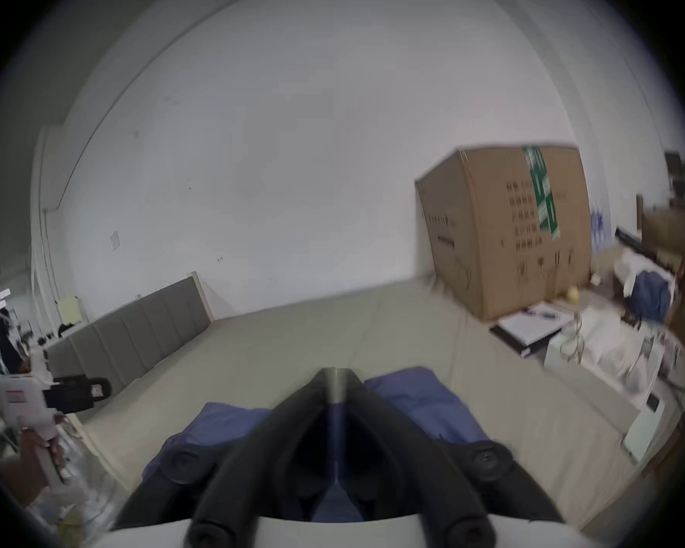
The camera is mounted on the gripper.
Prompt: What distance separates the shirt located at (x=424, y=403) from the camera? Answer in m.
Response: 0.365

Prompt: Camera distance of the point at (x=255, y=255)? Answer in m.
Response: 1.262

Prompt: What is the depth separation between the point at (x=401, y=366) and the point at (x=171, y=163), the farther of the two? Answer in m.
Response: 0.645

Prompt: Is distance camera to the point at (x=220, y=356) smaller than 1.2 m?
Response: Yes.

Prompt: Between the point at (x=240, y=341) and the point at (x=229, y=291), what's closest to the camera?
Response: point at (x=240, y=341)

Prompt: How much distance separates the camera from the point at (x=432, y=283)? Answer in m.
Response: 1.010

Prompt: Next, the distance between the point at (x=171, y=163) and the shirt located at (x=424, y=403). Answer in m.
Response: 1.961

